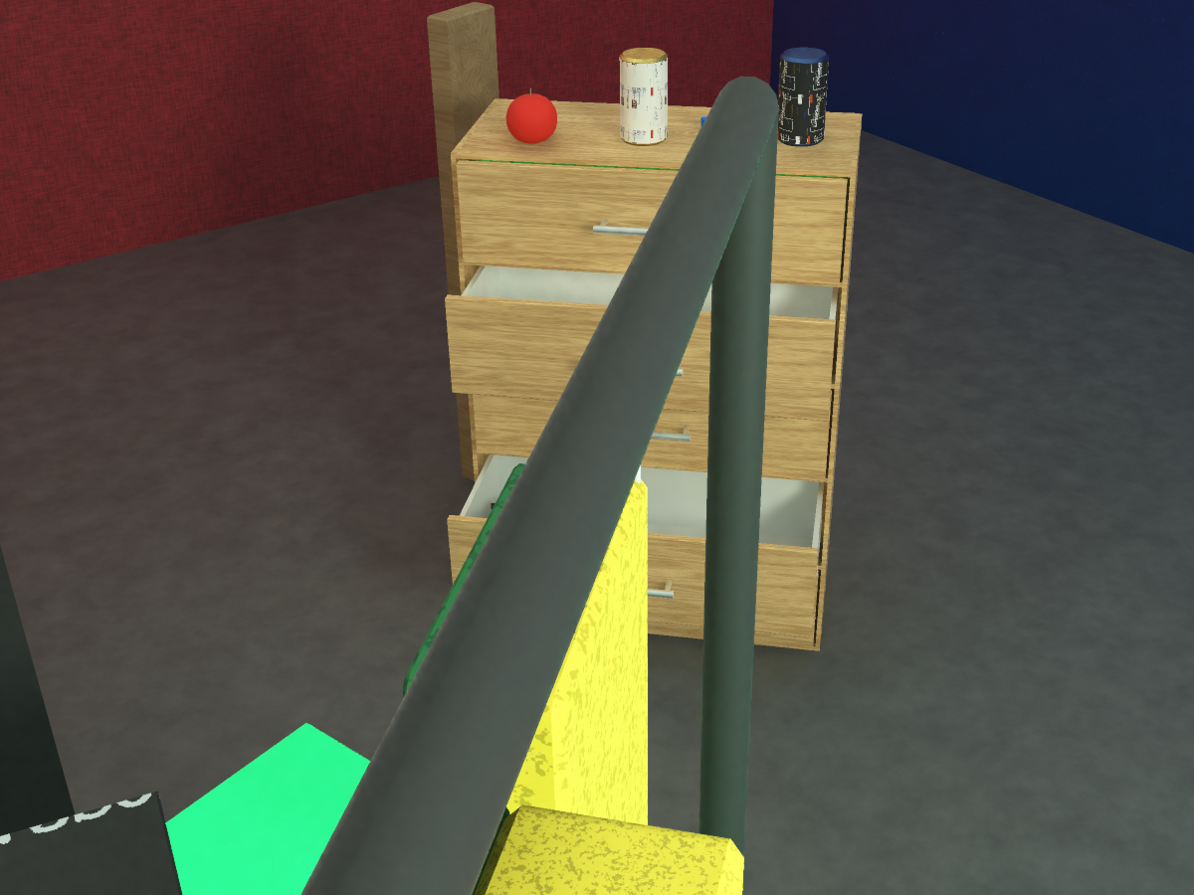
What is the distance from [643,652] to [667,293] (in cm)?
8.0

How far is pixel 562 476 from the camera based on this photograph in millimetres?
224

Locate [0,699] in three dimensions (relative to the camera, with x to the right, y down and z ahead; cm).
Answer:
(-46.5, 19.6, 112.9)

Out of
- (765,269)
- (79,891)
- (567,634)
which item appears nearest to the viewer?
(567,634)

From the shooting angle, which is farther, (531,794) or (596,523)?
(531,794)

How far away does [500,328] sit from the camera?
2.01 metres

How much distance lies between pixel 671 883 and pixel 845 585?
2346 millimetres

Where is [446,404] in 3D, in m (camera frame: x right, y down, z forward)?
(-0.318, -0.091, 3.059)

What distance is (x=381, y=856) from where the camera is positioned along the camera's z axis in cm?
15.8

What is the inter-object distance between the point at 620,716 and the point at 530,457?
0.08 m

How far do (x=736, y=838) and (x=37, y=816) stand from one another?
0.84 m

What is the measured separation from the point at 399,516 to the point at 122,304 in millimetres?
1234

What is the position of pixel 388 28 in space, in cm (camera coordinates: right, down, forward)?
(-57.0, -114.6, 396.2)

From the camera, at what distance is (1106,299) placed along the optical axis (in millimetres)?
3438

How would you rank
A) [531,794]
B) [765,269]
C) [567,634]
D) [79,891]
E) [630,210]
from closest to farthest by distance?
[567,634]
[531,794]
[79,891]
[765,269]
[630,210]

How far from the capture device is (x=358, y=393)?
3108 millimetres

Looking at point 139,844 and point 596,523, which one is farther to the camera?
point 139,844

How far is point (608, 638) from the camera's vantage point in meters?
0.27

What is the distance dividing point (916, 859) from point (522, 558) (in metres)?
1.88

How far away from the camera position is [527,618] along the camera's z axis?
0.20 meters

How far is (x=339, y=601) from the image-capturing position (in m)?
2.47

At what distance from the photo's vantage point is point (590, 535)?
218mm
